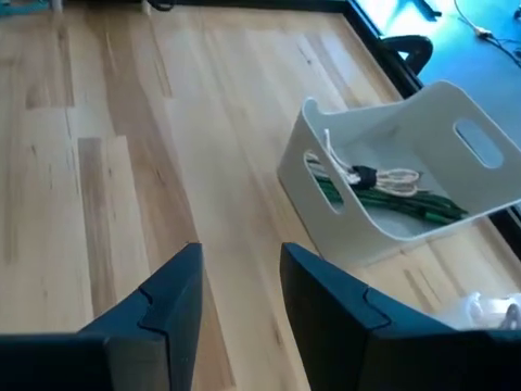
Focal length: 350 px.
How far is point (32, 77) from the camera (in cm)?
35.3
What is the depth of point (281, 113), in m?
0.40
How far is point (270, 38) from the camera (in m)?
0.47
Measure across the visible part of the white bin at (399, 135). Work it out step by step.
True span ≈ 21.0 cm
Opposite edges: (290, 200), (490, 119)
Span in the image = √((490 - 290)² + (200 - 119)²) = 216 px
